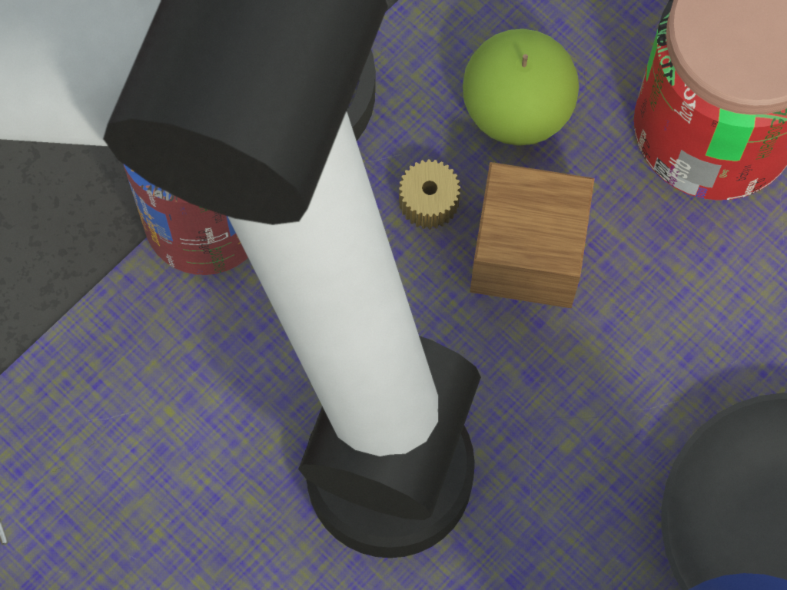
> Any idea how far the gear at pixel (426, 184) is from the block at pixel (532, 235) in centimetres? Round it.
8 cm
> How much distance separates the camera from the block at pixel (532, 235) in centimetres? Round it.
102 cm
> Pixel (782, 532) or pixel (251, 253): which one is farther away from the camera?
pixel (782, 532)
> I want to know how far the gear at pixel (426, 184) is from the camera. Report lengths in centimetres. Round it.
107 cm
